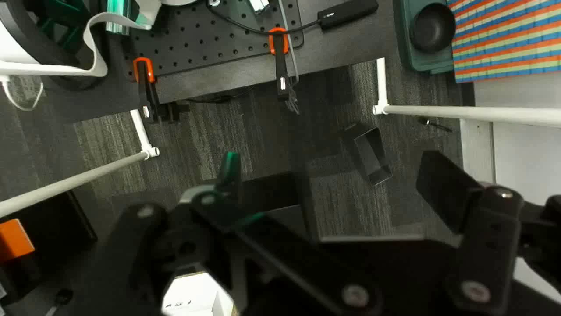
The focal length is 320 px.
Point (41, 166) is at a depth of 1.4 meters.
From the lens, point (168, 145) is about 1.4 meters away.
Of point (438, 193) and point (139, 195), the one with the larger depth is point (139, 195).
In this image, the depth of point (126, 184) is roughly 1.4 meters.
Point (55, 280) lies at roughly 1.1 meters from the camera.
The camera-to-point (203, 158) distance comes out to 1.4 meters.
